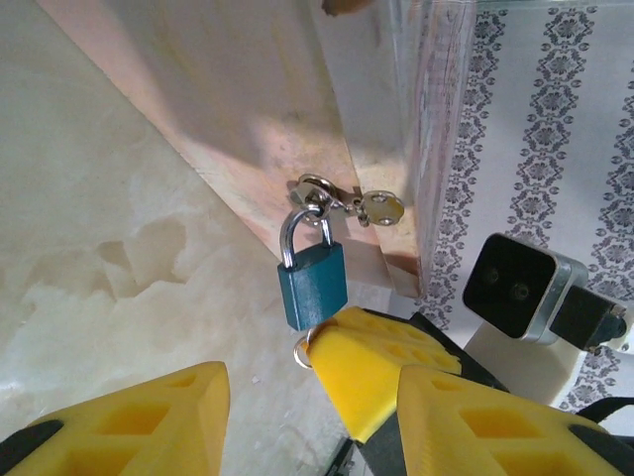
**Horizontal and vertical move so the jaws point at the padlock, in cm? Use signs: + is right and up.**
[-0.1, +0.5]

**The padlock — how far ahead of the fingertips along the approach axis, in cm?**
4.3

